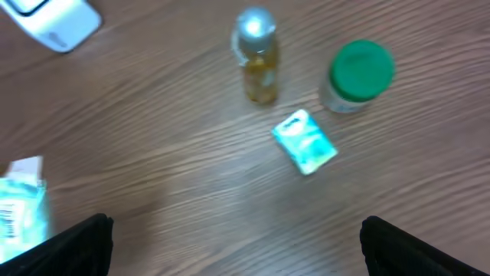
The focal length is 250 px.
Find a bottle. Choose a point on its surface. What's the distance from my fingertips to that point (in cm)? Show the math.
Where the fingertips would meet: pixel (242, 228), depth ≈ 9.5 cm
Bottle: pixel (256, 57), depth ≈ 22.6 cm
Forward = object depth − fingertip depth = 22.6 − 9.5 = 13.1 cm
Right of the fingertips ≈ 1.3 cm
Down from the fingertips ≈ -10.8 cm
Straight-line distance = √(forward² + right² + down²) = √(13.1² + 1.3² + (-10.8)²) = 17.0 cm
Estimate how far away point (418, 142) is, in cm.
33.1
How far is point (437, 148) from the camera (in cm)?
32.7
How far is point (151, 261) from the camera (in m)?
0.348
